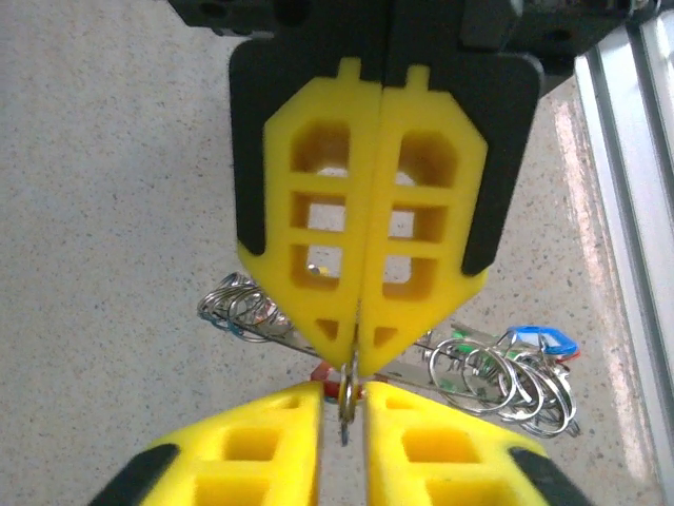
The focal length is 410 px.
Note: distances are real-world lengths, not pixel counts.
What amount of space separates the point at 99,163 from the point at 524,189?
0.397 m

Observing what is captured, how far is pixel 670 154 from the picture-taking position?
0.941 feet

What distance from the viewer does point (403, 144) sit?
0.074m

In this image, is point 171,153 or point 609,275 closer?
point 609,275

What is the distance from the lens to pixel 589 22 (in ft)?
0.280

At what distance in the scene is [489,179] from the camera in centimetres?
7.3

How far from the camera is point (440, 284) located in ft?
0.267

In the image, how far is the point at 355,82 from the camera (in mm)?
67

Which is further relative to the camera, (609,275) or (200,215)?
(200,215)

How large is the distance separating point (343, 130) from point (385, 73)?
0.012 meters

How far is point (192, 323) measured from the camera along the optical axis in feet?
1.212

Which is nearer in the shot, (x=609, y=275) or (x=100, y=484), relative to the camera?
(x=609, y=275)

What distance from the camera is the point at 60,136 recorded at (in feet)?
1.397

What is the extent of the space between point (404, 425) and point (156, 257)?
0.364 m

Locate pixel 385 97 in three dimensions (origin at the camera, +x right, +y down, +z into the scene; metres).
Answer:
(0.008, -0.026, 0.068)

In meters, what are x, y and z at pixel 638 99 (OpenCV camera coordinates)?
(0.219, -0.111, 0.295)

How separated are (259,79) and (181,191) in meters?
0.343
